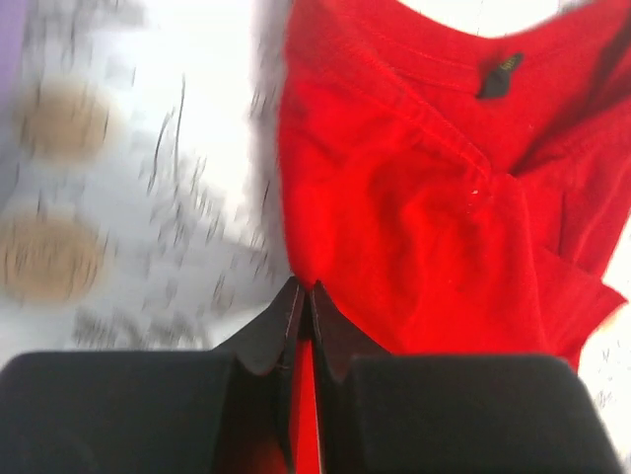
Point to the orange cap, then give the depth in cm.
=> This image doesn't seem to have an orange cap in it.
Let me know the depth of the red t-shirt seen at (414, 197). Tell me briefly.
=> The red t-shirt seen at (414, 197) has a depth from the camera of 15.7cm.
